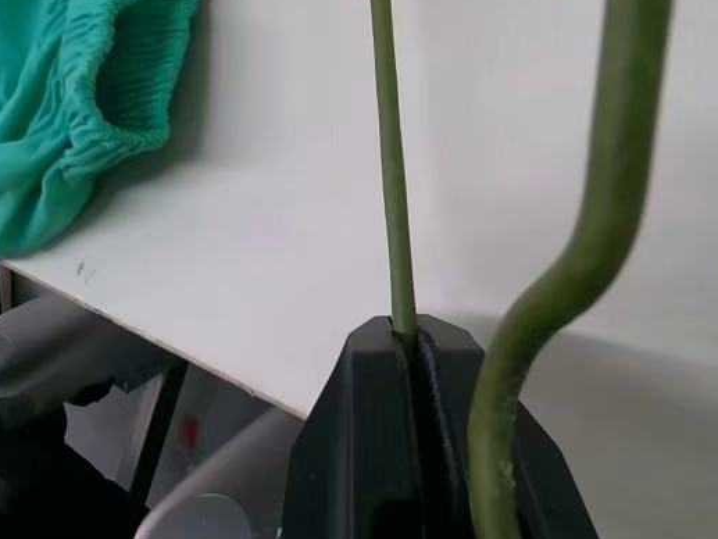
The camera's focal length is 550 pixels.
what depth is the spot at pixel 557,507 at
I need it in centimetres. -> The camera is 6.1 cm from the spot at pixel 557,507.
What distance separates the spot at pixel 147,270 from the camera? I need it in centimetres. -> Roughly 17.4 cm.
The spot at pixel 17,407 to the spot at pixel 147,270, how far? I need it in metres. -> It comes to 0.289 m.
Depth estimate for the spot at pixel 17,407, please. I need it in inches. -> Looks like 15.0 in.
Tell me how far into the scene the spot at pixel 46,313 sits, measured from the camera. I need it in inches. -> It's roughly 16.4 in from the lens.
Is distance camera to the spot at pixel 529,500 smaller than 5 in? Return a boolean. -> True
